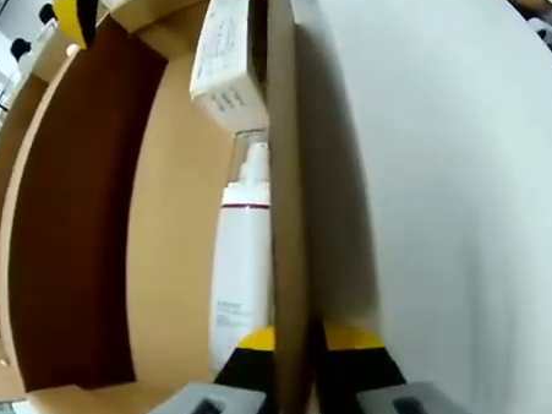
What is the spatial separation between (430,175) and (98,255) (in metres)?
0.22

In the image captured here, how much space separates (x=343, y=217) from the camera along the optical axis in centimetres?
13.3

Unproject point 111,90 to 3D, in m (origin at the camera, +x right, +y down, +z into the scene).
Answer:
(-0.138, -0.096, 0.166)

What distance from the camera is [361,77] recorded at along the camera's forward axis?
0.15m

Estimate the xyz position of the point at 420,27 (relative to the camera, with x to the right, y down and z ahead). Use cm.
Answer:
(11.7, -15.4, 15.4)

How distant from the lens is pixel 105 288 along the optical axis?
0.492 feet

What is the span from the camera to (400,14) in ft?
0.54

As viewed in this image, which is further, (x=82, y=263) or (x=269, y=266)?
(x=82, y=263)

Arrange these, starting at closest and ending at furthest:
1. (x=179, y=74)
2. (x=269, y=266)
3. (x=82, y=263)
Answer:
(x=269, y=266) → (x=82, y=263) → (x=179, y=74)

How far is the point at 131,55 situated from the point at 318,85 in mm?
175

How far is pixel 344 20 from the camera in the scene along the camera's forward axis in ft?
0.57

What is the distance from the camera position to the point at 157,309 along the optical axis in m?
0.15

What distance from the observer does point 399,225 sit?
4.83 inches

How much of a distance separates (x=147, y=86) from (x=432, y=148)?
0.777 ft

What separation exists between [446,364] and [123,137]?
266 mm

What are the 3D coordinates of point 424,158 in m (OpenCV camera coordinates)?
(0.083, -0.028, 0.128)

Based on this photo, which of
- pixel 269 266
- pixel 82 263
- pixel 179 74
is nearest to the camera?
pixel 269 266

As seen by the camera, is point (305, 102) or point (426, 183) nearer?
point (426, 183)

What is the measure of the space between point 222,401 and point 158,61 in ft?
0.90

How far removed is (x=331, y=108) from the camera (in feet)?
0.50

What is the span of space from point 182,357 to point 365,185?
14.9cm

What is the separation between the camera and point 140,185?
0.583 ft
